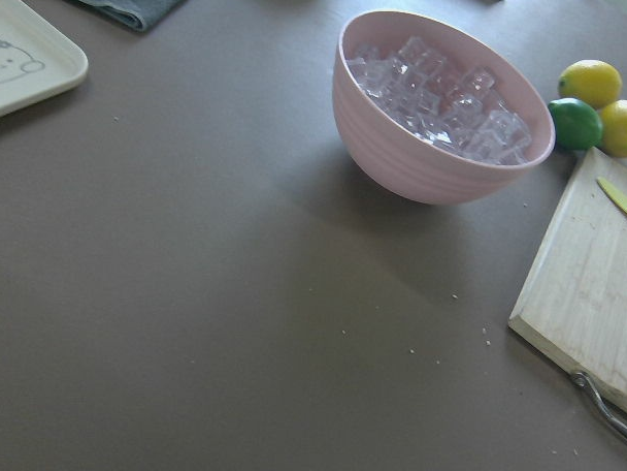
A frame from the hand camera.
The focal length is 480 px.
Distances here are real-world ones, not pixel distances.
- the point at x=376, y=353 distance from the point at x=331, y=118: 25 centimetres
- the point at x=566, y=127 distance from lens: 58 centimetres
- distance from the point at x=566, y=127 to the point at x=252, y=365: 48 centimetres
